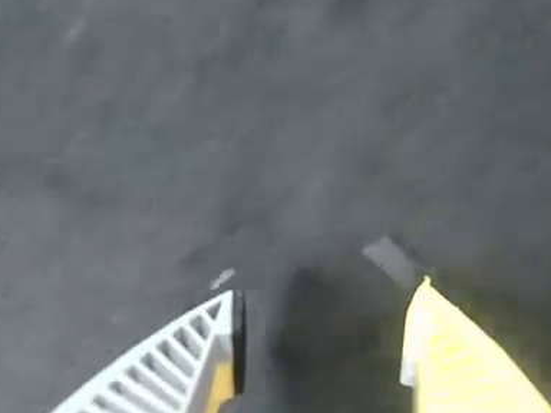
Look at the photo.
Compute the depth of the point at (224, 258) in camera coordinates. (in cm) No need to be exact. 14 centimetres
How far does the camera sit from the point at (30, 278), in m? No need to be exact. 0.15 metres
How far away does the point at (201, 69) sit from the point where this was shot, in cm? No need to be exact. 14 centimetres
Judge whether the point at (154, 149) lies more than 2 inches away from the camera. Yes
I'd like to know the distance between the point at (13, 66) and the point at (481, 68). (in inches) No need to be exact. 4 inches
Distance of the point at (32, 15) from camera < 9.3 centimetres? No
